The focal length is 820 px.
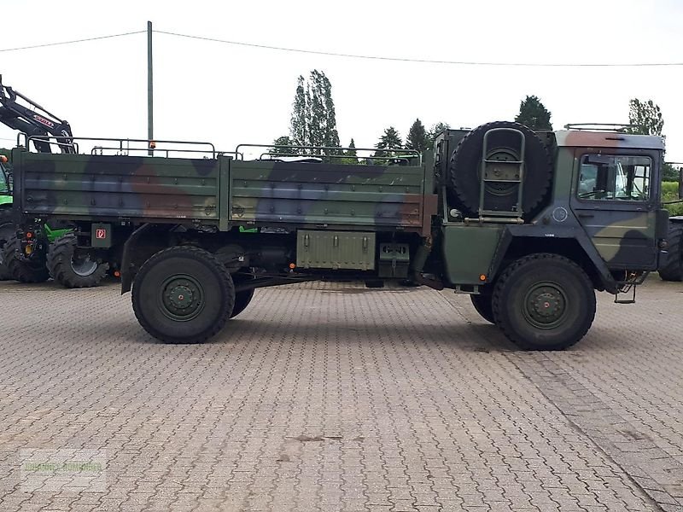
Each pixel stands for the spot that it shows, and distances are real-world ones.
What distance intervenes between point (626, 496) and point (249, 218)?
593 centimetres

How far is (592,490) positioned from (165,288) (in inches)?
244

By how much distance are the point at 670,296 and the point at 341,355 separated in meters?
10.0

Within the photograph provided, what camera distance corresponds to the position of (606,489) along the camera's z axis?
204 inches

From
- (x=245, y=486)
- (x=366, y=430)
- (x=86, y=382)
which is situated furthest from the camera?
(x=86, y=382)

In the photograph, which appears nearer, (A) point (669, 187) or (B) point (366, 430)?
(B) point (366, 430)

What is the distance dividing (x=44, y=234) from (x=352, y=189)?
8730mm

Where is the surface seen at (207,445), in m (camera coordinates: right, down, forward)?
(-0.97, 1.38, 5.98)

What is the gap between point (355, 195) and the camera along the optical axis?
9.91 metres

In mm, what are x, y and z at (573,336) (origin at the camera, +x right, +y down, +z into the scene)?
(2810, 978, 9953)

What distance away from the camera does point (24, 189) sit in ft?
32.2

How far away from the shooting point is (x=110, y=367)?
28.7ft

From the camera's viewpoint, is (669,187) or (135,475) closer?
(135,475)

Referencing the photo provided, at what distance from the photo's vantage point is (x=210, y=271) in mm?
9977

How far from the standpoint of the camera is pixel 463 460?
571 centimetres

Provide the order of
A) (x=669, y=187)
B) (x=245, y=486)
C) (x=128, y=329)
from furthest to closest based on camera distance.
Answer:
(x=669, y=187), (x=128, y=329), (x=245, y=486)

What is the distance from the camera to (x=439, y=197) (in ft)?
33.4

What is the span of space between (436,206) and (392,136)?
7786 mm

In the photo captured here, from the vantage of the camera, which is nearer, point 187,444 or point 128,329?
point 187,444

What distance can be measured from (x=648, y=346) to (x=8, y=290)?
12.8m

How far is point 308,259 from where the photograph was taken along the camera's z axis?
10.1 m

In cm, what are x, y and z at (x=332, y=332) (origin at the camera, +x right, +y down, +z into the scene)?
(-13, 107, 1153)

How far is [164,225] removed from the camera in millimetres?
10359
